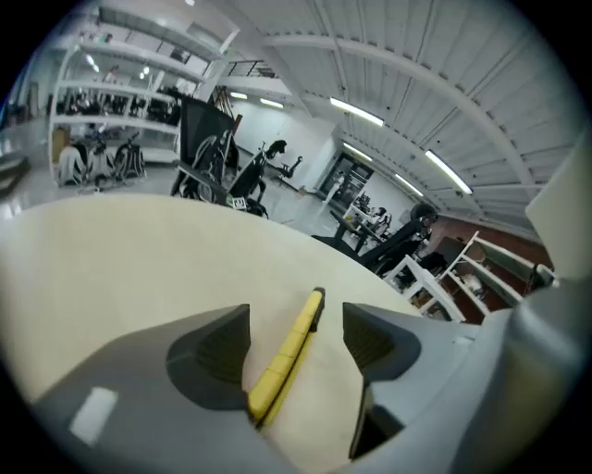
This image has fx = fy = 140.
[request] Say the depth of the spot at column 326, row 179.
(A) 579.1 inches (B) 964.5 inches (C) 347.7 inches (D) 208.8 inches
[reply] D
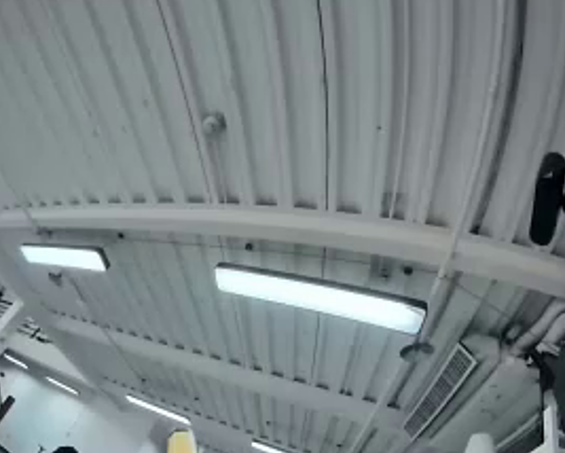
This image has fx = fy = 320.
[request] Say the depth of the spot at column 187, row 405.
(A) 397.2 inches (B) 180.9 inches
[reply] B
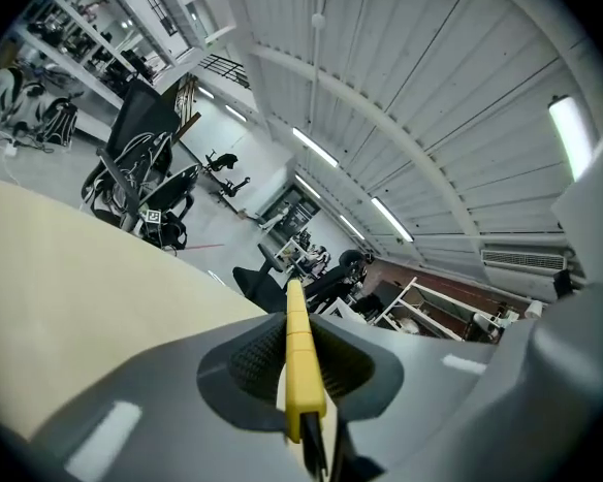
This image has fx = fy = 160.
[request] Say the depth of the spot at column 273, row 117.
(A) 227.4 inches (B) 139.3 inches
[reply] B
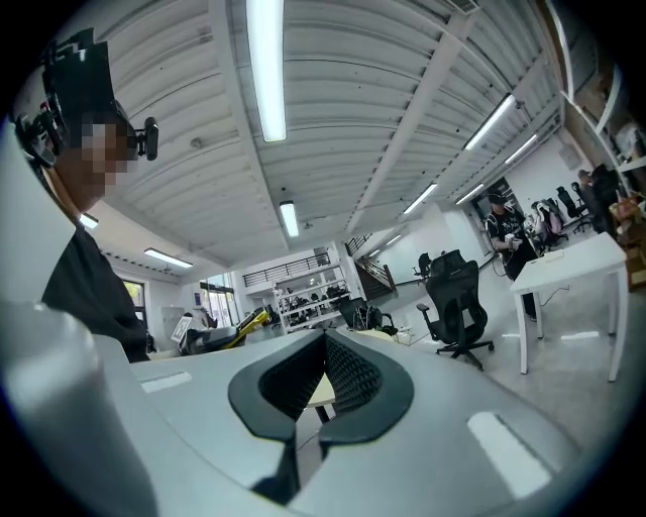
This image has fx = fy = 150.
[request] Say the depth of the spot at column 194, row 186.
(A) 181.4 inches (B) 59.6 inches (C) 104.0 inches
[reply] B
